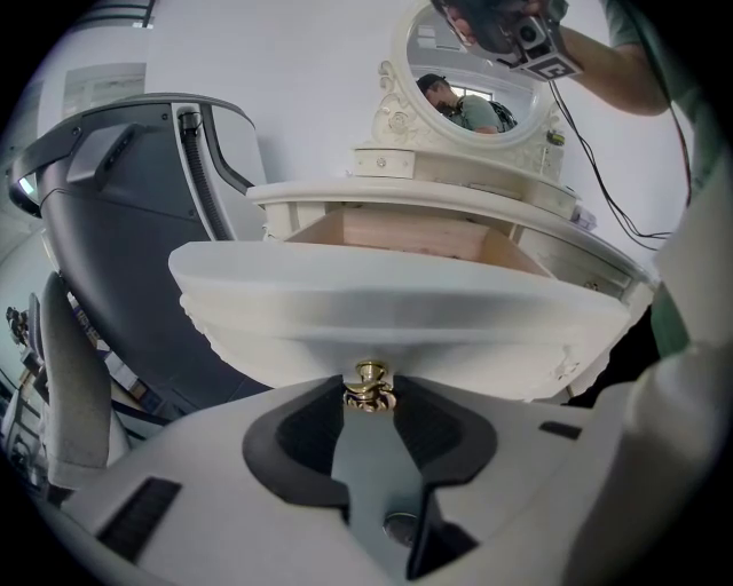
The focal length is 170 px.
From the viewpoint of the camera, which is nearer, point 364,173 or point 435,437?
point 435,437

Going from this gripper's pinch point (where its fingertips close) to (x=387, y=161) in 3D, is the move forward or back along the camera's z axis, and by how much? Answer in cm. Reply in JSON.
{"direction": "forward", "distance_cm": 30.9}

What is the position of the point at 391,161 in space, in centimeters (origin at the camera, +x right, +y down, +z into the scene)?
(7.2, -37.1, 41.8)

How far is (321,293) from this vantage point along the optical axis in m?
0.073

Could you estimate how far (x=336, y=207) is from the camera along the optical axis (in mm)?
316

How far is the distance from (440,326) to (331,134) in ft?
2.407

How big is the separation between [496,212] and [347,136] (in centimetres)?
57.4

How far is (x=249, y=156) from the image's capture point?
0.391 m

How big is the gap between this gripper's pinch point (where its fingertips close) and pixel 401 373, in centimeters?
1.8

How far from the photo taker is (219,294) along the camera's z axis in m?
0.078

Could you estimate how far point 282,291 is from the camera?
0.073 meters

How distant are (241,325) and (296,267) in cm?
5.3

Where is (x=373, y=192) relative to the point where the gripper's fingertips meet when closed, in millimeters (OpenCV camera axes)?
(3, -191, 109)

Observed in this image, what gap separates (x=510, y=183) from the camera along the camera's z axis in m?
0.401

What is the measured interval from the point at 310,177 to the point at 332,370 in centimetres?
74.5

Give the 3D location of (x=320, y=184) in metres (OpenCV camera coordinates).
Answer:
(-0.068, -0.160, 0.227)

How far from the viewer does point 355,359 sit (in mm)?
95

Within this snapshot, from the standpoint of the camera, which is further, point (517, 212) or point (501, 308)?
point (517, 212)

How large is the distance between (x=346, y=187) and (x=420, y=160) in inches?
13.96

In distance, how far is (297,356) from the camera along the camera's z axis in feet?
0.322

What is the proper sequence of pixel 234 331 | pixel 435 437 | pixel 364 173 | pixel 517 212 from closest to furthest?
pixel 435 437, pixel 234 331, pixel 517 212, pixel 364 173

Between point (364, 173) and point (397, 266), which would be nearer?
point (397, 266)

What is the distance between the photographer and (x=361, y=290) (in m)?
0.072

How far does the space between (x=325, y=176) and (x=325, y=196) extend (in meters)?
0.483

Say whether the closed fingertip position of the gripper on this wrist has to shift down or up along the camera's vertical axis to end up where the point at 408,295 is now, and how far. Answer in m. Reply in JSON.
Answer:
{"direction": "up", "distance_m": 0.052}

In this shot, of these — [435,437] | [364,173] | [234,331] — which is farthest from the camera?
[364,173]

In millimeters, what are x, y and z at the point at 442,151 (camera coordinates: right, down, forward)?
(209, -385, 370)
